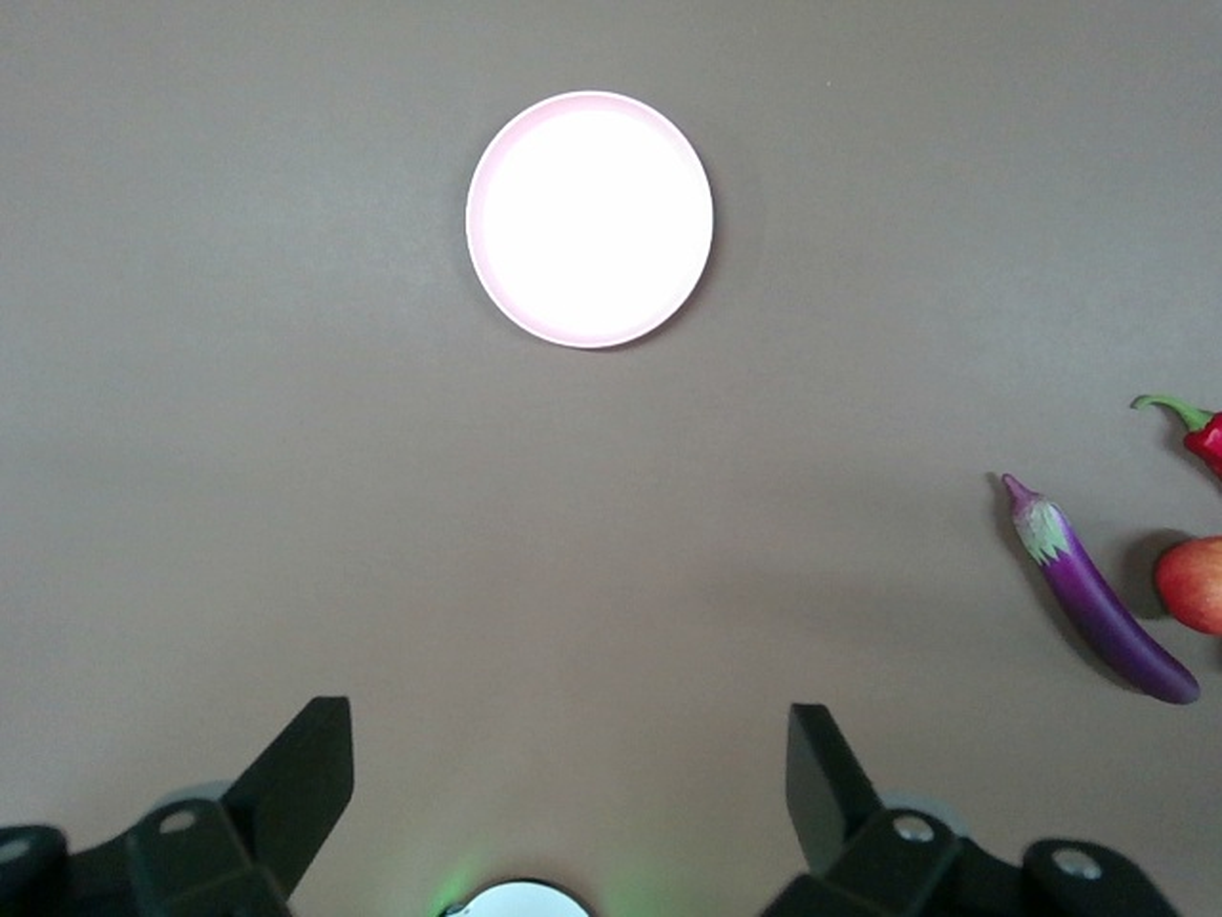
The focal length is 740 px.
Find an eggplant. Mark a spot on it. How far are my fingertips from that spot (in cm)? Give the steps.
Where the fingertips would meet: pixel (570, 746), depth ≈ 16.4 cm
Eggplant: pixel (1096, 612), depth ≈ 59.3 cm
Ahead = object depth − fingertip depth = 59.3 − 16.4 = 42.9 cm
Right of the fingertips ≈ 39.8 cm
Down from the fingertips ≈ 5.5 cm
Total distance = √(ahead² + right² + down²) = √(42.9² + 39.8² + 5.5²) = 58.8 cm
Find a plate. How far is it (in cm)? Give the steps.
Pixel: (592, 199)
Opposite edges: (589, 92), (589, 346)
Span in pixels = 346 − 92 = 254 px
Real span ≈ 19.8 cm
Depth = focal length × real span ÷ span in pixels = 740 × 19.8 ÷ 254 = 57.7 cm
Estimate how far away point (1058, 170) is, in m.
0.58
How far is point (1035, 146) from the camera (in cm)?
58.1
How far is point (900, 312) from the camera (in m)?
0.61
